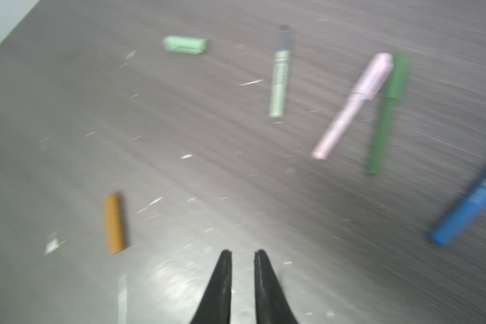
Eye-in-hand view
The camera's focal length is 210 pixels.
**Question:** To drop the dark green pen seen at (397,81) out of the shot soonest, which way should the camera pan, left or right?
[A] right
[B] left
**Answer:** [B] left

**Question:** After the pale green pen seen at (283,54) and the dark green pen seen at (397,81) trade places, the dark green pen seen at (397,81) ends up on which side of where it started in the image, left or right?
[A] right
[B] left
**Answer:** [B] left

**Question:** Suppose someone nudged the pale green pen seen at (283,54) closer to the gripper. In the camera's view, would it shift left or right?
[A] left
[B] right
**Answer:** [A] left

